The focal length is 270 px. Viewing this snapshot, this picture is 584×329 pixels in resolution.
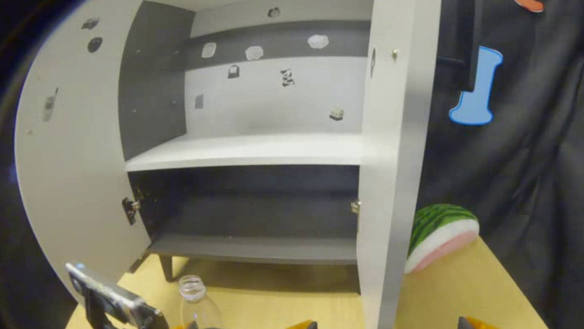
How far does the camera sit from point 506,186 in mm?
655

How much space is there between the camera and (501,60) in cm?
55.4

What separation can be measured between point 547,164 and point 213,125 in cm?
105.5

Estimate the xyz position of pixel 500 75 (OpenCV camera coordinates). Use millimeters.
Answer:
(559, -342, 571)

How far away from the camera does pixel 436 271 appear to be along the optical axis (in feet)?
1.941

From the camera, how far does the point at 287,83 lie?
0.661m

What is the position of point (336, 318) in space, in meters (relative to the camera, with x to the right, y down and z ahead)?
(0.078, 0.388, 0.500)

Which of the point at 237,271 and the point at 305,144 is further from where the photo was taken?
the point at 237,271

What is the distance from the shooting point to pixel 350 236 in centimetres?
56.9

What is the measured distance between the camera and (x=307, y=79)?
2.132 ft

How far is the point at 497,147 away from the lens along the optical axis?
0.627 meters

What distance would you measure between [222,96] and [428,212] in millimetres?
632

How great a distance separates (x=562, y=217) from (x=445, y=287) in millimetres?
548

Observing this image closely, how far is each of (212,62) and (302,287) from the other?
72.0cm

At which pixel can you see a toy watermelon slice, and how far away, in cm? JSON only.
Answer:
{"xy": [442, 233], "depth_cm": 51.4}

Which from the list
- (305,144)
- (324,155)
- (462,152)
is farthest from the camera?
(462,152)

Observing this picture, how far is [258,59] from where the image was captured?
2.139ft

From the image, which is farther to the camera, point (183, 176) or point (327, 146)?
point (183, 176)

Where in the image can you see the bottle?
[204, 322]
